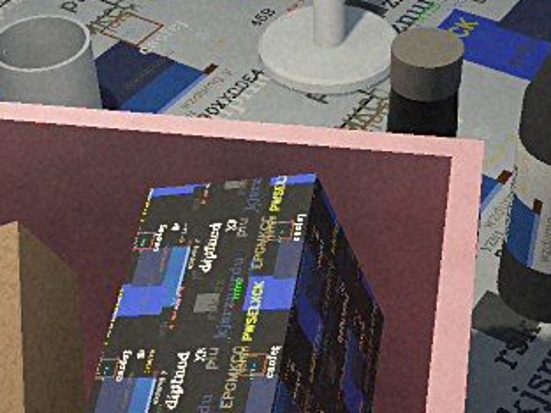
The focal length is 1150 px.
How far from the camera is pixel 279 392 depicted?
362 millimetres

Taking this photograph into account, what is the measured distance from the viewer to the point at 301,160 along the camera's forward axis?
0.461m

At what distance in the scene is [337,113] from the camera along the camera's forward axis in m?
0.834

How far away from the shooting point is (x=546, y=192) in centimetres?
61.6

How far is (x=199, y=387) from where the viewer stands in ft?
1.213
